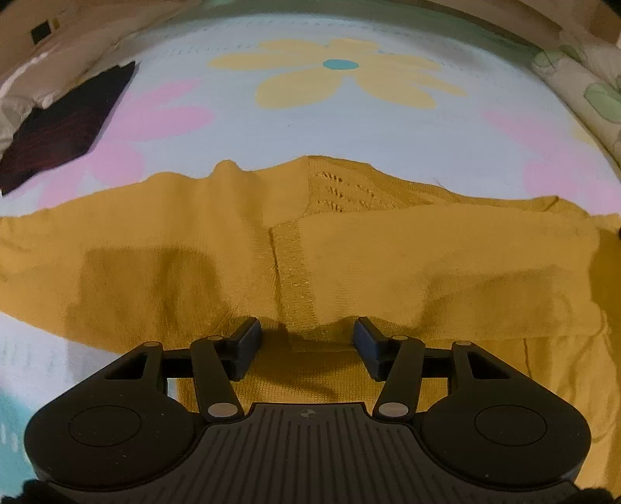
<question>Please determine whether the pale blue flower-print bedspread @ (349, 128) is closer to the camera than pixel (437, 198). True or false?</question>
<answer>false</answer>
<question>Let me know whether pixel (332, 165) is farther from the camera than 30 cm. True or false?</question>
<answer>false</answer>
